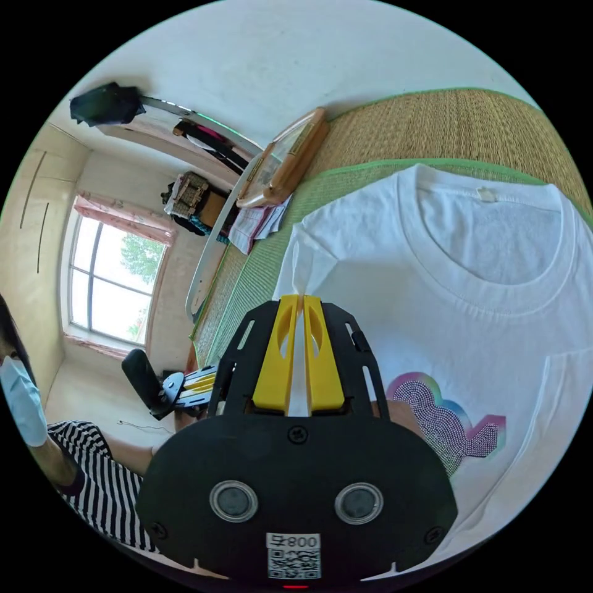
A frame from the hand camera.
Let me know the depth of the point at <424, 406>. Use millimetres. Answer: around 119 millimetres
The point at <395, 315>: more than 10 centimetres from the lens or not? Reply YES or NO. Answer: YES
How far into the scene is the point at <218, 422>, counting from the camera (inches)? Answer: around 1.8 inches
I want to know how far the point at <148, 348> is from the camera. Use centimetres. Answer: around 288.6 centimetres
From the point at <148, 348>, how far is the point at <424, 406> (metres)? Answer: around 4.502 metres
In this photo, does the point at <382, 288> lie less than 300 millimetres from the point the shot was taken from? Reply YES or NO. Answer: YES
